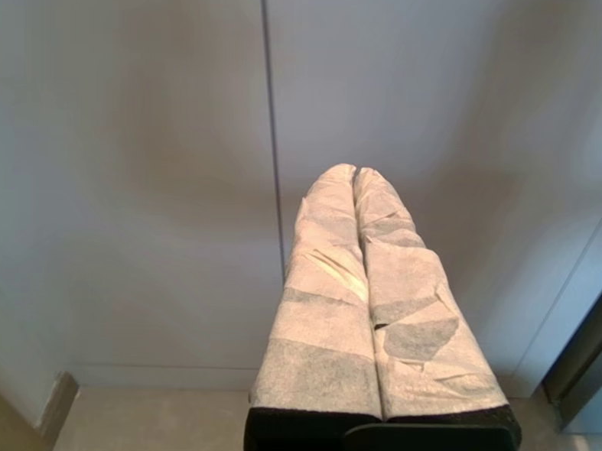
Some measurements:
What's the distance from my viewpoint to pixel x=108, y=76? 54.8 centimeters
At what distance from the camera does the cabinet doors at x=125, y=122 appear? 59.4 centimeters
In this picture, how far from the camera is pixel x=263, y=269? 80.2 centimeters
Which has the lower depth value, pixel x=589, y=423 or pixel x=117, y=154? pixel x=117, y=154
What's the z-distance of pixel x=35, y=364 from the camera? 96.1 centimeters
